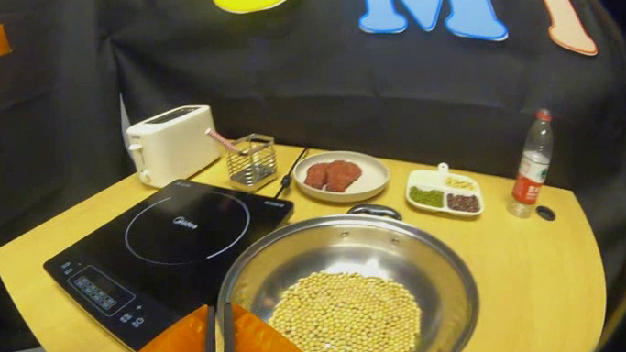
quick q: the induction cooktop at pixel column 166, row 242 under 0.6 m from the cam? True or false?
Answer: True
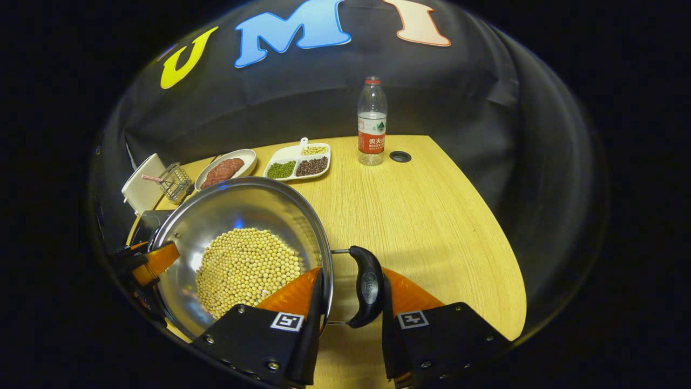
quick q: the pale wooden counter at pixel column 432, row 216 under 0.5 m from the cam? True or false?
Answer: True
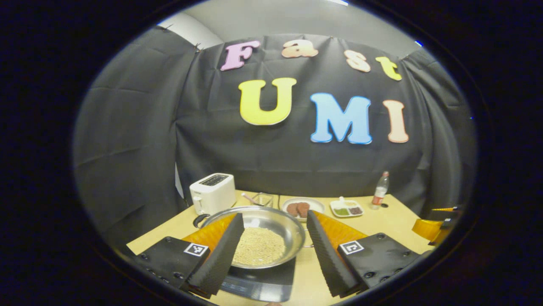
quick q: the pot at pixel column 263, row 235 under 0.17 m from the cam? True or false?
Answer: False
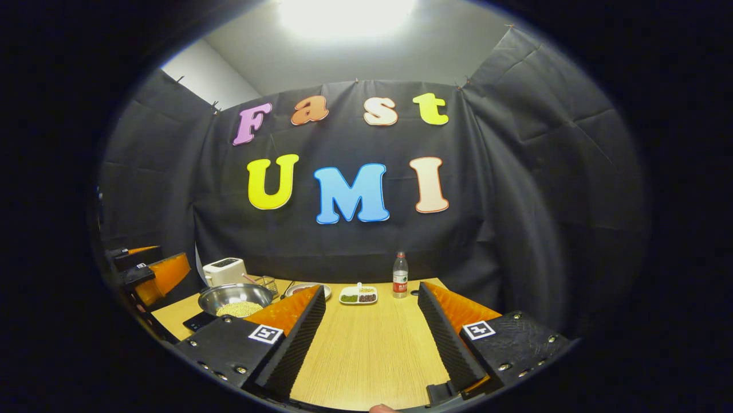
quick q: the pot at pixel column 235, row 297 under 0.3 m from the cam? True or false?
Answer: False
